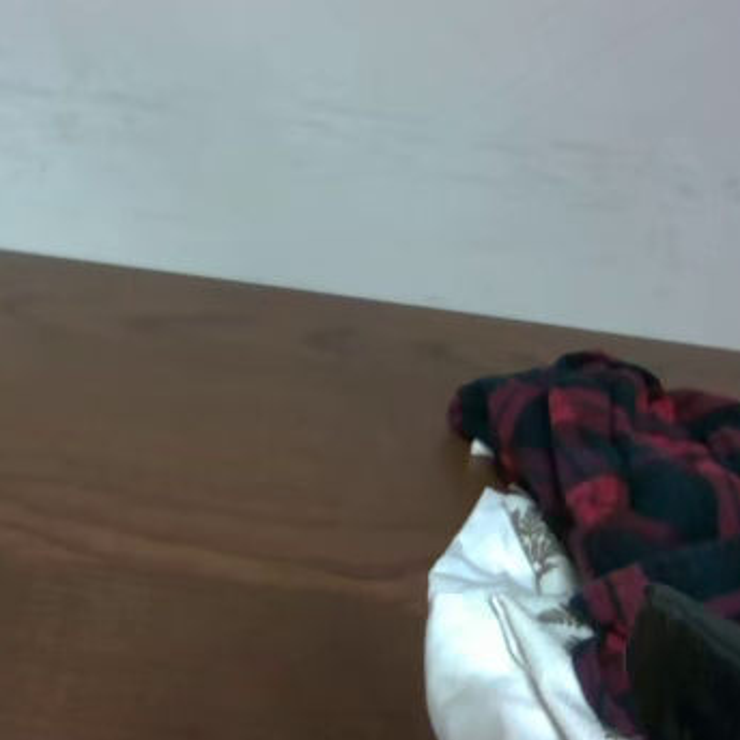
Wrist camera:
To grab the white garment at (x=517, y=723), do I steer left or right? right
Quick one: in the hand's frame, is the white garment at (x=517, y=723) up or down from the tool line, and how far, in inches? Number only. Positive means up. -5.8
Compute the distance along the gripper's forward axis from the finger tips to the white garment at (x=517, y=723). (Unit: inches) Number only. 4.3
